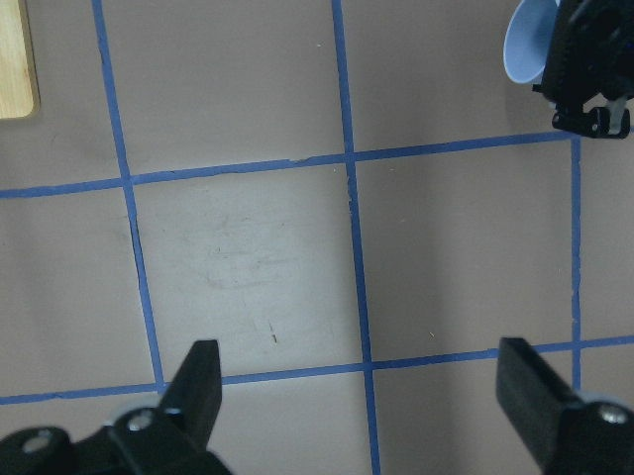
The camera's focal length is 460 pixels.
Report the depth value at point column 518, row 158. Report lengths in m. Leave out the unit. 0.497
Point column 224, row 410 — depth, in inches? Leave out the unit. 21.5
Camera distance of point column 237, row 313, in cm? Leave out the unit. 52.6
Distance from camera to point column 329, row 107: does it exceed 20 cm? Yes
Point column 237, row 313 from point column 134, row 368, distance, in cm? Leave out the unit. 13.9
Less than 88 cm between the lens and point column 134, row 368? Yes
